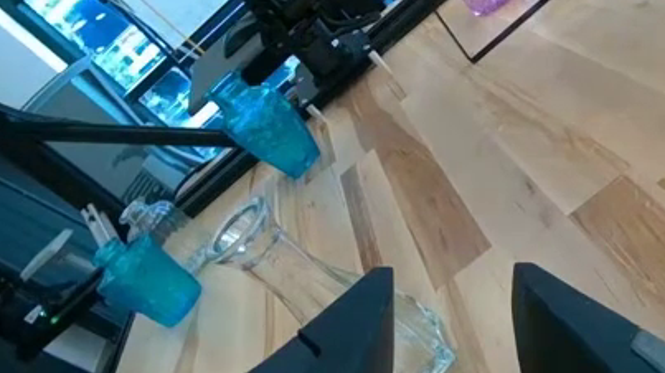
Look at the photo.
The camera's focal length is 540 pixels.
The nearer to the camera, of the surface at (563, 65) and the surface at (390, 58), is the surface at (563, 65).
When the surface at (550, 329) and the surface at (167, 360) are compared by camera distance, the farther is the surface at (167, 360).
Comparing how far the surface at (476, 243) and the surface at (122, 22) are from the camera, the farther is the surface at (122, 22).
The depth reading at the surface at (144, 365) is 55.4 cm.
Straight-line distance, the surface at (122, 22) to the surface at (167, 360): 312.1 cm.
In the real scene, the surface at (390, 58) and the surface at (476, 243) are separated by 40.9 cm, point to point.
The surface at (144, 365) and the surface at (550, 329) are 54.6 cm apart.
